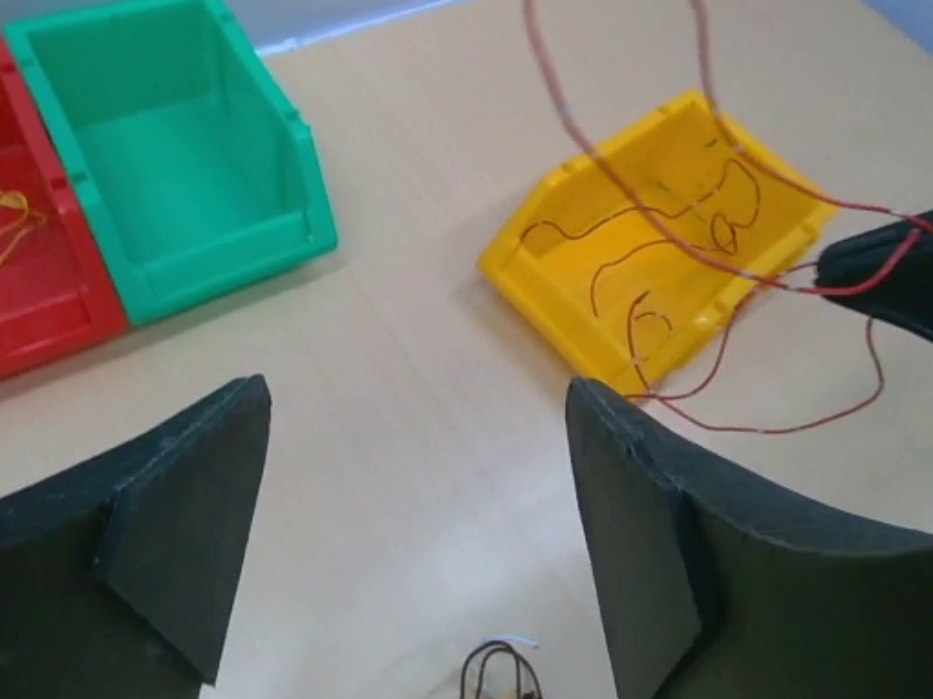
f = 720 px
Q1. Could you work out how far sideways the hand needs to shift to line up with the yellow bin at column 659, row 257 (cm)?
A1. Right: 15.0 cm.

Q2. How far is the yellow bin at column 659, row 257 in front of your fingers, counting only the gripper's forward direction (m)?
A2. 0.247 m.

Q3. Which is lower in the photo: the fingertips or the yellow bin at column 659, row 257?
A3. The fingertips.

